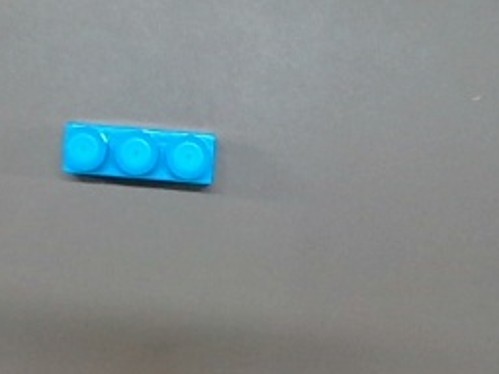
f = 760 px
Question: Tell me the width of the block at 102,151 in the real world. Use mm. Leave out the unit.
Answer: 31

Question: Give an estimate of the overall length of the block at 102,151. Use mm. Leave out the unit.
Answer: 92

